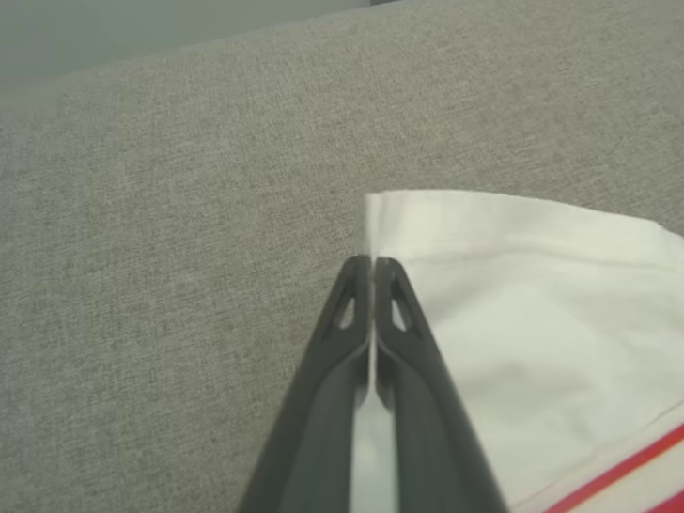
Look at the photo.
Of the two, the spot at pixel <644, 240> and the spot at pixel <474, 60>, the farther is the spot at pixel <474, 60>.
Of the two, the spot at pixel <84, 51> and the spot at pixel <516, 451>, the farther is the spot at pixel <84, 51>.
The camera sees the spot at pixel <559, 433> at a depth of 0.136m.
